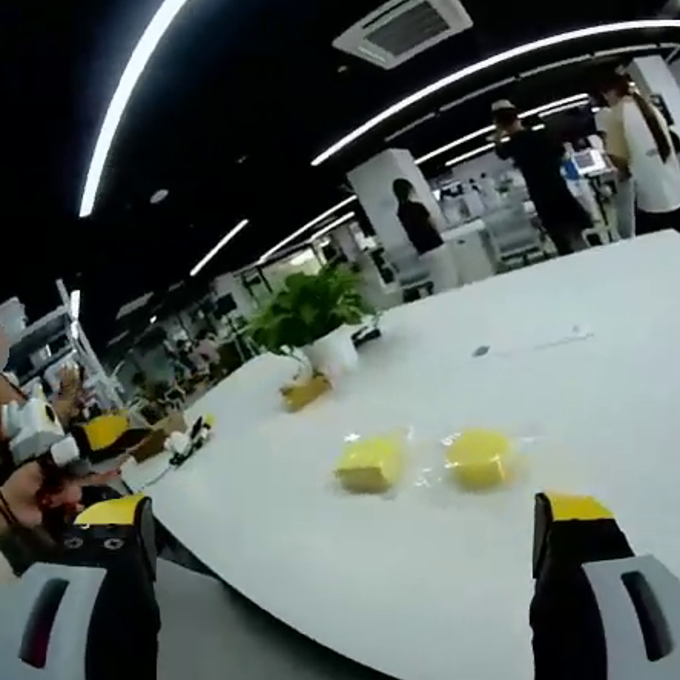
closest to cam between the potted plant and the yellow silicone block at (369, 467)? The yellow silicone block is closer.
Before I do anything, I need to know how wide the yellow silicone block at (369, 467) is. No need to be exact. That'd be about 10 centimeters.
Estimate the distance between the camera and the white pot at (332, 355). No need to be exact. About 93 centimeters.
